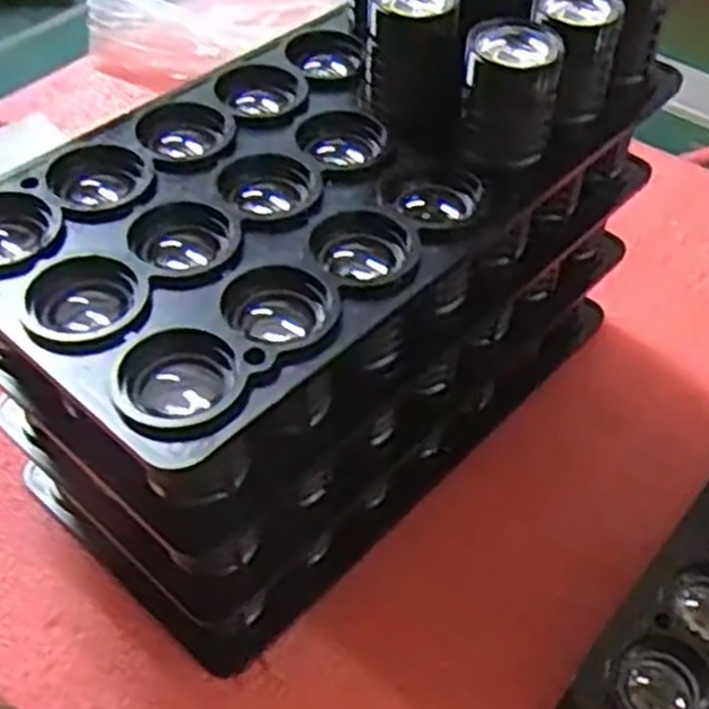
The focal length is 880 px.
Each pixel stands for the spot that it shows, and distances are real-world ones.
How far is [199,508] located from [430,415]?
9.2 centimetres

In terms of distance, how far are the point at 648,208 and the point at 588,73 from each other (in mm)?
164

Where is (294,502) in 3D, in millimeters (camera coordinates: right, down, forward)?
(-16, 39, 231)

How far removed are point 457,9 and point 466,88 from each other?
2.4 cm

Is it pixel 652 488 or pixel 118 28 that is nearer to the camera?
pixel 652 488

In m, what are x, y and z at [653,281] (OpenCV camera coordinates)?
(0.120, -0.029, 0.350)

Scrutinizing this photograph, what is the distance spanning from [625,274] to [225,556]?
0.686 ft

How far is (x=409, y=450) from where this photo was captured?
0.271 metres

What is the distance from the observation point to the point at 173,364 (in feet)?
0.621

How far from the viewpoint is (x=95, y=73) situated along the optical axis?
1.467 ft

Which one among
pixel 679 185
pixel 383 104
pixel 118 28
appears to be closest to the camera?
pixel 383 104

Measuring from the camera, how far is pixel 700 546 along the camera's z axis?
9.25 inches

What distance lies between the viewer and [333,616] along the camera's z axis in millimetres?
261

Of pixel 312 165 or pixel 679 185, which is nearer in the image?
pixel 312 165

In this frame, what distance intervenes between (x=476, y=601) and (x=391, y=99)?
5.79 inches

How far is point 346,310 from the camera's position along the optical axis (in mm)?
195

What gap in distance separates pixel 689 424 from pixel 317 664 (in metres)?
0.151

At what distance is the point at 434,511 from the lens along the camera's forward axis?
28.1 cm

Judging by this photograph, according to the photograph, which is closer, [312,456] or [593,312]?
[312,456]

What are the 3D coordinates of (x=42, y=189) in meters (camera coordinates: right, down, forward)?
(-0.077, -0.041, 0.221)

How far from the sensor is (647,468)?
290mm

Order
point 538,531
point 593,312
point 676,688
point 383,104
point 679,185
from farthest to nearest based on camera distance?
point 679,185 > point 593,312 > point 538,531 > point 383,104 > point 676,688

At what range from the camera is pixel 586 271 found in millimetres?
305
